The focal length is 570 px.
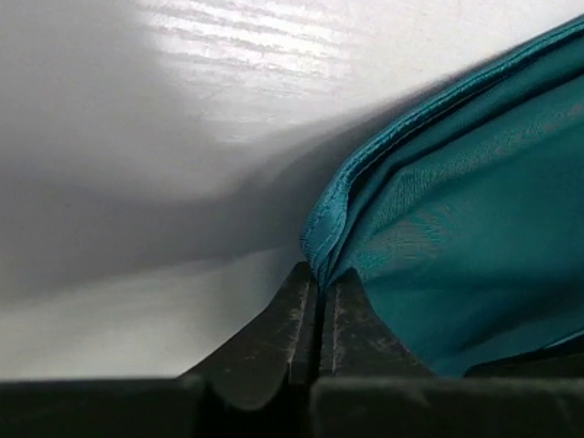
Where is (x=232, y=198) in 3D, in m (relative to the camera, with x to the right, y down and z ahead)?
(-0.014, -0.005, 0.140)

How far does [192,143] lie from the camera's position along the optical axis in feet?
0.406

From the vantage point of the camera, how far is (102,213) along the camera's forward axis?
124 mm

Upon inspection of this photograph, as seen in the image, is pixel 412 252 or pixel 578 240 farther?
pixel 578 240

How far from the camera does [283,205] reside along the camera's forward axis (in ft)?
0.493

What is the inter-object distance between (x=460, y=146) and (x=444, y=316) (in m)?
0.096

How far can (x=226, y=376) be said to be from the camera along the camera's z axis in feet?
0.257

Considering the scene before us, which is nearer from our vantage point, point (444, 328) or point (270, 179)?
point (270, 179)

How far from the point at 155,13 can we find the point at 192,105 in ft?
0.068

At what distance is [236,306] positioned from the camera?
0.167 metres

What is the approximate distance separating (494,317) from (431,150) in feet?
0.431

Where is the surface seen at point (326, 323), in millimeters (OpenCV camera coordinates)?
(6, 19, 101)

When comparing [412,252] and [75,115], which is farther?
[412,252]

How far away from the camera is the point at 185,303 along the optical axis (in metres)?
0.156

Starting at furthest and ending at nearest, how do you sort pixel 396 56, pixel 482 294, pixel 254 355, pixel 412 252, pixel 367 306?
pixel 482 294 → pixel 412 252 → pixel 396 56 → pixel 367 306 → pixel 254 355

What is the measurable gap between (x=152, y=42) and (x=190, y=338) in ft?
0.293

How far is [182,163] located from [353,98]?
44mm

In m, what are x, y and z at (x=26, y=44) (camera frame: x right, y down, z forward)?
(-0.043, -0.028, 0.096)

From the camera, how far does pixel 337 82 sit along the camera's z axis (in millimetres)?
132

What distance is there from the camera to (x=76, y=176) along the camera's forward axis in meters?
0.116

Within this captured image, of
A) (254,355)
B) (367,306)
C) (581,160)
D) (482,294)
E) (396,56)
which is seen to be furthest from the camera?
(482,294)

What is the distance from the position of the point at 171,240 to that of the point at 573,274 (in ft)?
0.703

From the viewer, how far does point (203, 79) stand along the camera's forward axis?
0.378 ft
